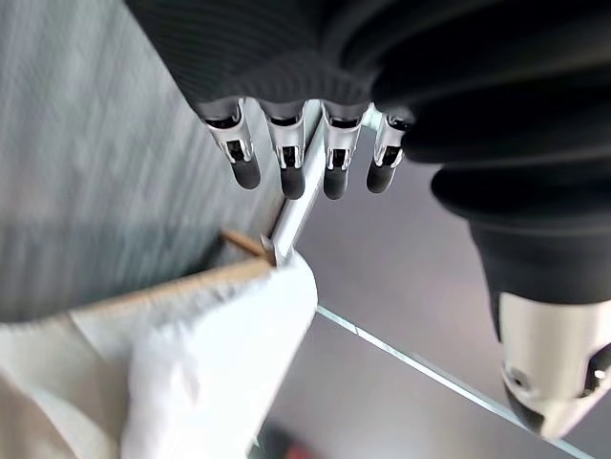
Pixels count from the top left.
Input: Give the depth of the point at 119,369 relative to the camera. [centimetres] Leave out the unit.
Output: 41.9
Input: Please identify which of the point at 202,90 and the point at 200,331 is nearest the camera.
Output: point at 202,90
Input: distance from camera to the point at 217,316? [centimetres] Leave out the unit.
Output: 61.2
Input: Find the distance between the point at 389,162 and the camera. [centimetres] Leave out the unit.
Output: 14.0
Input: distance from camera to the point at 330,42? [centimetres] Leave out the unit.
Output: 6.1
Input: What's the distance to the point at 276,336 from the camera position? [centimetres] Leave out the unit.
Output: 75.8
